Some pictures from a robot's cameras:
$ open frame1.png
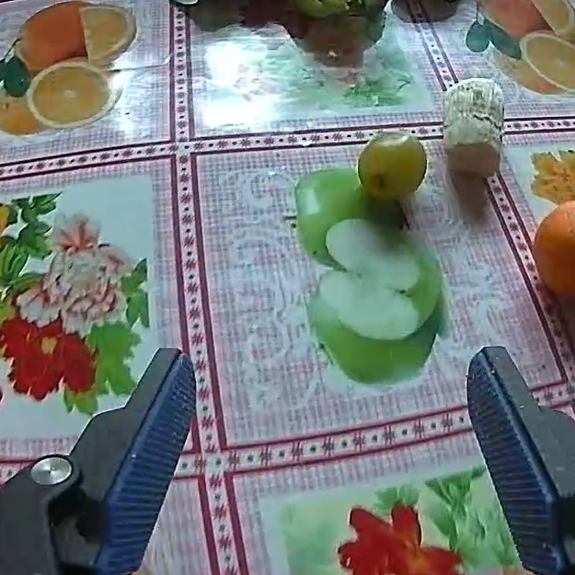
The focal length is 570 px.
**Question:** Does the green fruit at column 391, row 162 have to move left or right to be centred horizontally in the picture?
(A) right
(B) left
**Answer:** B

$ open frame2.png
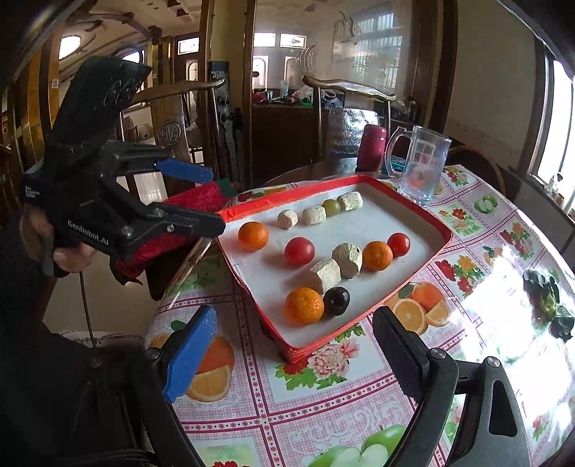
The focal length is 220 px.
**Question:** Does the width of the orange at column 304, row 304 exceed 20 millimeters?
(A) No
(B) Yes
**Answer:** B

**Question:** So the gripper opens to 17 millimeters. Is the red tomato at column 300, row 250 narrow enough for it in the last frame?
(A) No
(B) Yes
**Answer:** A

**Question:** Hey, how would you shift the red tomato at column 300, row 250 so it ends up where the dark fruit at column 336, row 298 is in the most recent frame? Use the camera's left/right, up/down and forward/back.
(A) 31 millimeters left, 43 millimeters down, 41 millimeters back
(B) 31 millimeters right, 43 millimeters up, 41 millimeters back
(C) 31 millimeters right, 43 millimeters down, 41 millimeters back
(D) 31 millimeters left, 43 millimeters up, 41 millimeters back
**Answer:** C

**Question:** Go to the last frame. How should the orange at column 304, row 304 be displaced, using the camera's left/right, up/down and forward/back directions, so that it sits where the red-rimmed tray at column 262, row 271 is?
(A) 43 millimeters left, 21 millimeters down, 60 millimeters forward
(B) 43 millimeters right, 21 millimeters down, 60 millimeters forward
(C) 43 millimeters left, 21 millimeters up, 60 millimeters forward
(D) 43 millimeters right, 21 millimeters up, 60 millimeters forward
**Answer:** C

